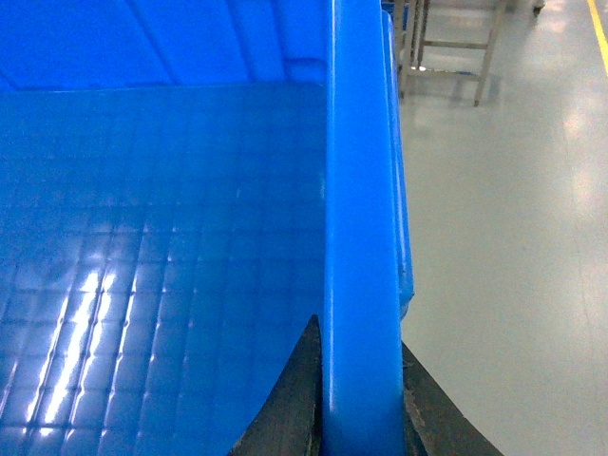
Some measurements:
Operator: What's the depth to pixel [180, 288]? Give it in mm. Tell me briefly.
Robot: In camera coordinates, pixel [180, 288] has a depth of 246 mm.
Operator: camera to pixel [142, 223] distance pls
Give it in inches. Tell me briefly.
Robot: The estimated depth of pixel [142, 223] from the camera is 10.5 in.
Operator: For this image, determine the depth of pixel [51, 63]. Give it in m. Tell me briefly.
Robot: From the lens, pixel [51, 63] is about 0.288 m away.
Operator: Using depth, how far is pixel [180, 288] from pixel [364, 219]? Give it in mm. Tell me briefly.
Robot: The Euclidean distance from pixel [180, 288] to pixel [364, 219] measures 192 mm.
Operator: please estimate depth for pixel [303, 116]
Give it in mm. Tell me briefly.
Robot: Pixel [303, 116] has a depth from the camera of 280 mm.
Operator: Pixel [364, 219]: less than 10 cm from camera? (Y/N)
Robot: Y.
